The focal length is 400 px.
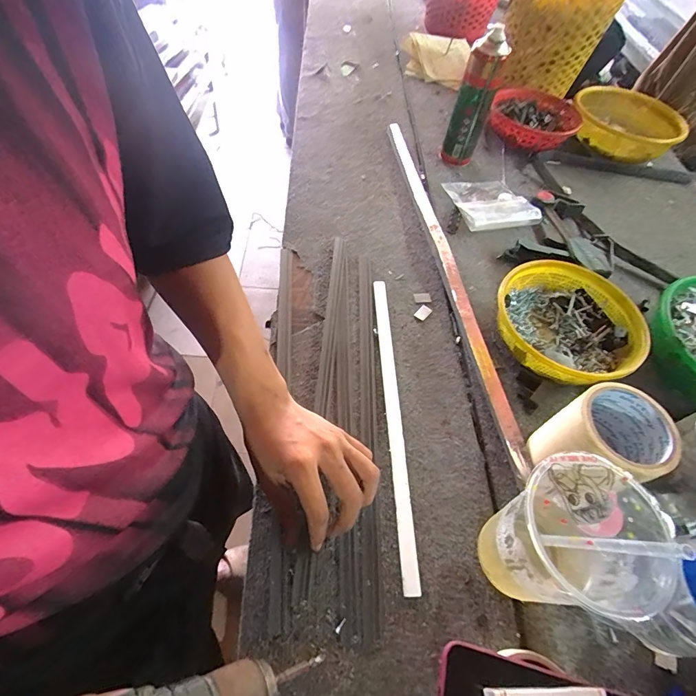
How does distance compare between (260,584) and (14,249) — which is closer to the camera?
(14,249)

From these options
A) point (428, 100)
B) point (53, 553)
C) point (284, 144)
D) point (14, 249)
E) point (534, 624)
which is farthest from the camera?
point (284, 144)

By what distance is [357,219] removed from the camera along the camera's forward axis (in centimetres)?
70.8

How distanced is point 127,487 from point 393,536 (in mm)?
256

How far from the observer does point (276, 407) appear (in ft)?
1.354

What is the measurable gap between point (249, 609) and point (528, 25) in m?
1.159

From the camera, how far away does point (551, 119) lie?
0.861 metres

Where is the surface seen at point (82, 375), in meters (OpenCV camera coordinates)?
(-0.148, 0.016, 0.225)

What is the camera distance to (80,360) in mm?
220

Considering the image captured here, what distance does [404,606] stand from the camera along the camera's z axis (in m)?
0.379

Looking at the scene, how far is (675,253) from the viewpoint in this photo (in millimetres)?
710

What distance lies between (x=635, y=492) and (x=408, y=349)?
0.959ft

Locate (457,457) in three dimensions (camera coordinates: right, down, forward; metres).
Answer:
(0.125, 0.125, 0.463)

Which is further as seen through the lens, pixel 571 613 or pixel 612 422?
pixel 612 422

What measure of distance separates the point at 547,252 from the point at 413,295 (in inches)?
8.86

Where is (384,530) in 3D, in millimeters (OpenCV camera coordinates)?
(38, 188, 417)

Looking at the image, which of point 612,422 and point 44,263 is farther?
point 612,422

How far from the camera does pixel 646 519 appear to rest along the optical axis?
31.1 centimetres

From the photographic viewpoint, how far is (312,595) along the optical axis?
0.380m

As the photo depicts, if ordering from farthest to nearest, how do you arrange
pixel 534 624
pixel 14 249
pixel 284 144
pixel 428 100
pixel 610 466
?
pixel 284 144
pixel 428 100
pixel 534 624
pixel 610 466
pixel 14 249

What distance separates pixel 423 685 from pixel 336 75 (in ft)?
3.920

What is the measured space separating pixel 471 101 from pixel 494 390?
55.1 cm

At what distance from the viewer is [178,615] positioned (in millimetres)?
463
